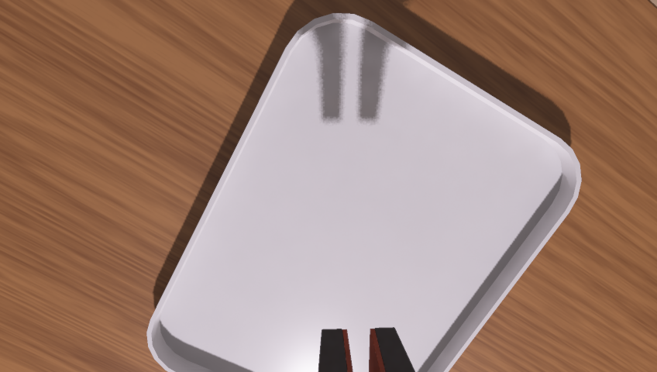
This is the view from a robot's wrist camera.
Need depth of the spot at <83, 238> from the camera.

20.0 cm, roughly.

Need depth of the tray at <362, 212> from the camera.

19.7 cm, roughly.

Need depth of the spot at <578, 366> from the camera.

23.3 cm, roughly.

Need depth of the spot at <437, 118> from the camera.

18.5 cm, roughly.

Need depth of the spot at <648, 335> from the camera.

22.8 cm, roughly.

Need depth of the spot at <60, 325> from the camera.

21.3 cm, roughly.

